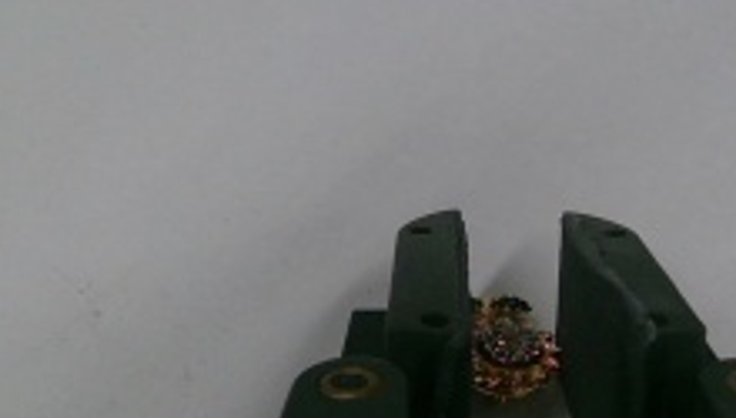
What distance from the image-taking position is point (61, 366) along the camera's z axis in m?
0.11

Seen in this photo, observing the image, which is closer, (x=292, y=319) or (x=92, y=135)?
(x=292, y=319)

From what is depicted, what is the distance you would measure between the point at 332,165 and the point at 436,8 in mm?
42

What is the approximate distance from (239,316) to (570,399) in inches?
1.96

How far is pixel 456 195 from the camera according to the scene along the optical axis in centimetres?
11.9

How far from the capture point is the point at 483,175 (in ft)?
0.40

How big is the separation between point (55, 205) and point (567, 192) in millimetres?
83

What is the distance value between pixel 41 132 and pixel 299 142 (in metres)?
0.04

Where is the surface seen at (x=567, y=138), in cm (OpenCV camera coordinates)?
(3.5, -1.2, 12.4)

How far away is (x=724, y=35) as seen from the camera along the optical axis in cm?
13.5

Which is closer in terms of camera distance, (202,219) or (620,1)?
(202,219)

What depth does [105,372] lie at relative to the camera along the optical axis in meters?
0.11

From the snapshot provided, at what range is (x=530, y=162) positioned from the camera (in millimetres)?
121

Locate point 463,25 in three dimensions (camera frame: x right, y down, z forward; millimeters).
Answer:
(19, -35, 140)

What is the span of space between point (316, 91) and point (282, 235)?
3.0 centimetres

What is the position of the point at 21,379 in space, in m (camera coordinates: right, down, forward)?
(-0.048, 0.024, 0.106)

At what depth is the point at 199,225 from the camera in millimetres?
119

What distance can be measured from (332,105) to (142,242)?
3.9cm

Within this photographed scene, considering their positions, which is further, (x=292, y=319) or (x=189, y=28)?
(x=189, y=28)

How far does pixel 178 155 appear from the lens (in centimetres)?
12.7

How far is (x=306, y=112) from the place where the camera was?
13.0 centimetres
